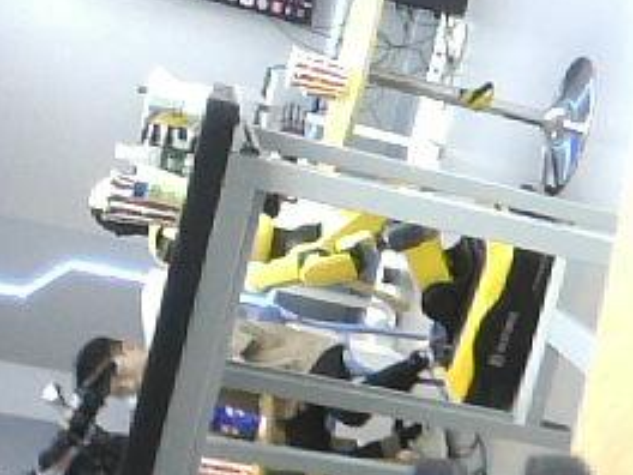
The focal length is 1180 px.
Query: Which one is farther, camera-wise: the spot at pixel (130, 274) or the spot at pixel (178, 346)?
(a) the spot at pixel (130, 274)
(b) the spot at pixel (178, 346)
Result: (a)
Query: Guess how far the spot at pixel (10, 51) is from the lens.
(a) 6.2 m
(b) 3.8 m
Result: (a)
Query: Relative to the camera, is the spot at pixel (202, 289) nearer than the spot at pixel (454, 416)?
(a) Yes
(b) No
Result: (a)
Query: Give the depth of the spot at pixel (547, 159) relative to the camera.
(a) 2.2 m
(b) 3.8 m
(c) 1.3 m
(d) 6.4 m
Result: (b)
